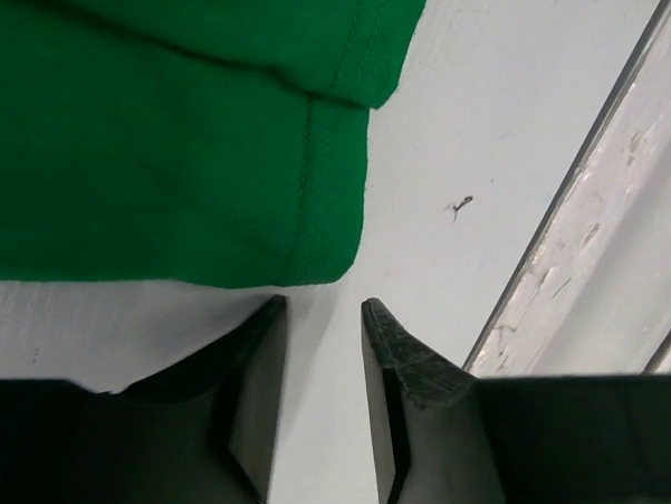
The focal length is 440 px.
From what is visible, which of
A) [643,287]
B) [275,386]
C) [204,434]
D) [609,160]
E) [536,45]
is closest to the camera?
[204,434]

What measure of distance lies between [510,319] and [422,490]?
0.682 ft

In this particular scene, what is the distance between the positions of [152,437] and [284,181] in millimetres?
71

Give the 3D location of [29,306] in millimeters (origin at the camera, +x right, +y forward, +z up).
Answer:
(-79, 112, -14)

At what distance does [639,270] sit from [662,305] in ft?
0.515

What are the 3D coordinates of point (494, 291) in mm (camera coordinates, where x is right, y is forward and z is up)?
(89, 243, -22)

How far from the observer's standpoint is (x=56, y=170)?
3.60 inches

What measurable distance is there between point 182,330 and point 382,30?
0.346 ft

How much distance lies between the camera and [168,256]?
11.4 centimetres

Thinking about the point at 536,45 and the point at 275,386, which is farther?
the point at 536,45

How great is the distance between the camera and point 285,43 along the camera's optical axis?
0.314 ft

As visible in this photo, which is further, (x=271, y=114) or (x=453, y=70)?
(x=453, y=70)

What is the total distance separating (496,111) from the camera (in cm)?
18.1

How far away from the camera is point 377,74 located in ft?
0.364

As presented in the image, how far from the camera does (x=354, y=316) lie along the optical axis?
186mm

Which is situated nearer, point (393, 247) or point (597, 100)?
point (393, 247)

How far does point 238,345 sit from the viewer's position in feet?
0.354

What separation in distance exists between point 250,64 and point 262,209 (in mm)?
35

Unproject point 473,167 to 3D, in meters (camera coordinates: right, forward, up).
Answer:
(0.060, 0.188, 0.037)

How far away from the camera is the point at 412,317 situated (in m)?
0.211

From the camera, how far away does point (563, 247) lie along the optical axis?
0.857 ft

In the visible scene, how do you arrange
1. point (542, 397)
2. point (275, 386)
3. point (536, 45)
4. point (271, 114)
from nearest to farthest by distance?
point (542, 397) < point (271, 114) < point (275, 386) < point (536, 45)
